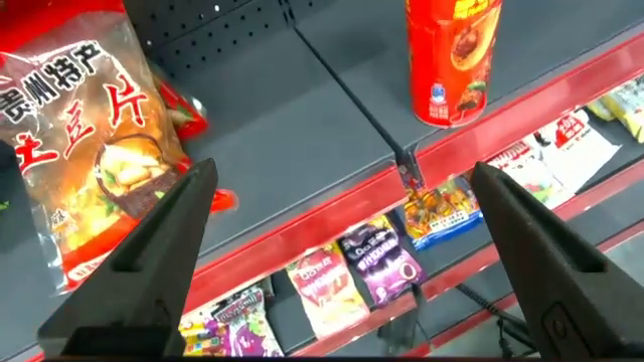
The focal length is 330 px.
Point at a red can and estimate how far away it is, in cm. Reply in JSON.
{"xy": [450, 24], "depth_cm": 22.0}
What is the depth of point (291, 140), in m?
0.341
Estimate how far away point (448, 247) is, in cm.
64.5
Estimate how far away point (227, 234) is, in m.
0.294
